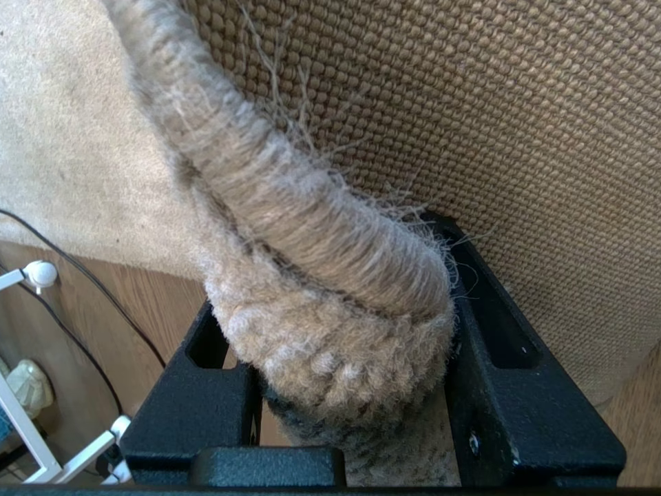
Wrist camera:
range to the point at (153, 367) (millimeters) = 915
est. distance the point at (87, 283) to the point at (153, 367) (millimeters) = 230
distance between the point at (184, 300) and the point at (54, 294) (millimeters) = 433
